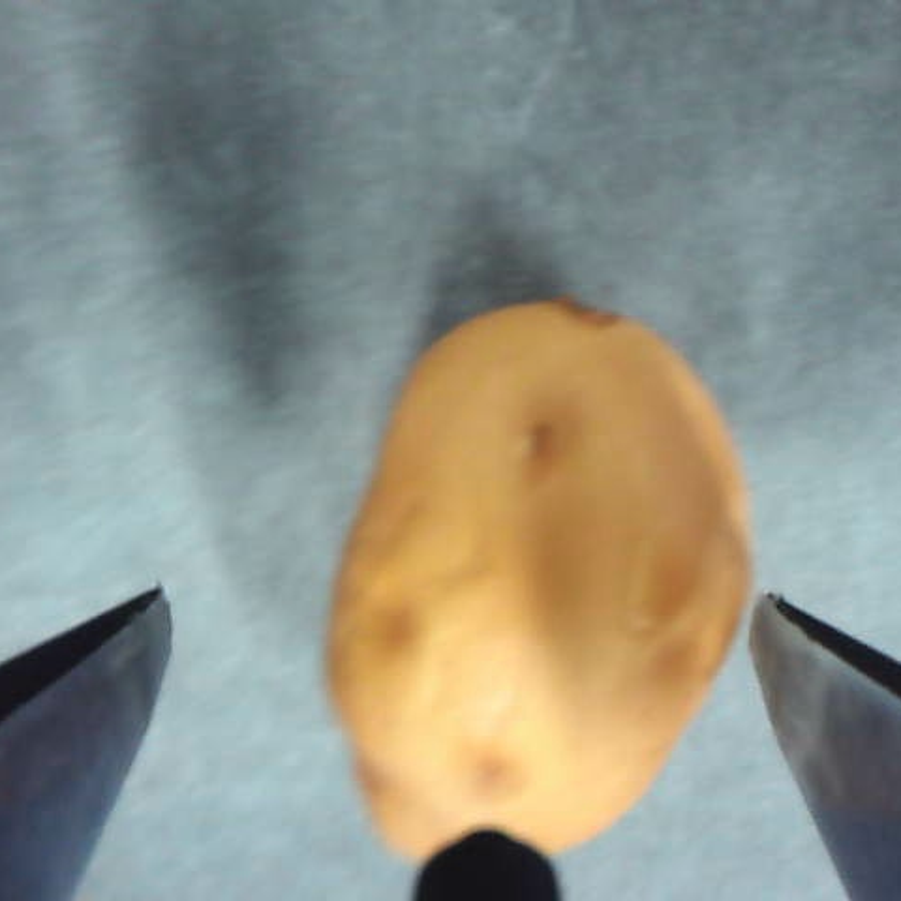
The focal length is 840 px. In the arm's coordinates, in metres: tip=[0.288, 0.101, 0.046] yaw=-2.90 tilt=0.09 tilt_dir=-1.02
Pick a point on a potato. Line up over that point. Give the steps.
Potato: pixel (547, 575)
Where the gripper would land: (476, 611)
Offset right in the image ≈ 0.010 m
Offset up in the image ≈ 0.011 m
Image right, in the arm's axes = (cos(yaw), sin(yaw)) = (cos(-2.90), sin(-2.90)) = (-0.971, -0.239)
Image up, in the arm's axes = (-sin(yaw), cos(yaw)) = (0.239, -0.971)
Move = offset right × image right + offset up × image up = 0.010 × (-0.971, -0.239) + 0.011 × (0.239, -0.971) = (-0.007, -0.013) m
New position = tip + move = (0.288, 0.101) + (-0.007, -0.013) = (0.281, 0.088) m
Distance to move = √((-0.007)² + (-0.013)²) = 0.015 m
Lined up already (within 0.02 m)? 0.015 < 0.02, so yes
